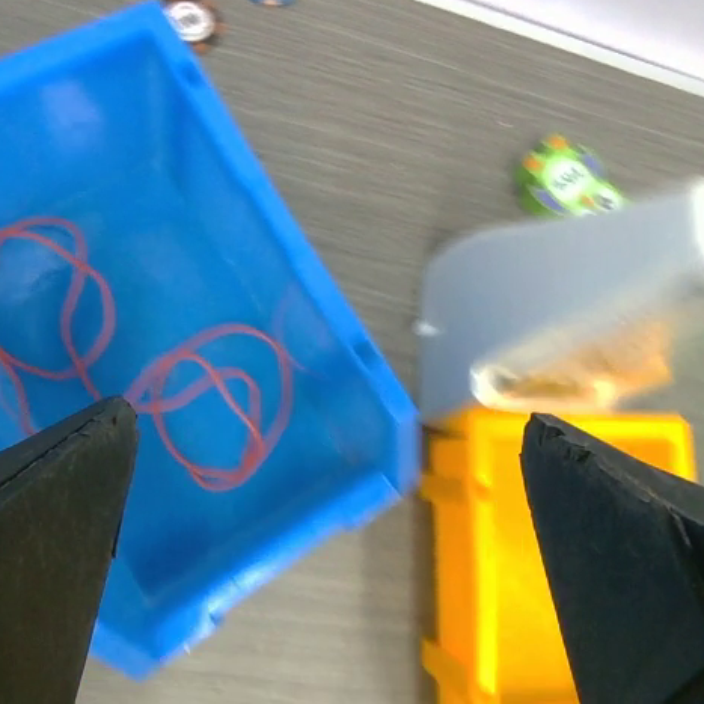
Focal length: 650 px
When the blue bin seen at (80, 131) is moved to the yellow bin seen at (493, 658), does it go right or left in the photo? Answer: right
After a forward step of 30 centimetres, would the gripper's fingertips sit beyond the blue bin seen at (80, 131)? True or false? Answer: true
Assuming the blue bin seen at (80, 131) stays put, should the yellow bin seen at (493, 658) be carried down or up in the picture to reach it? Answer: up
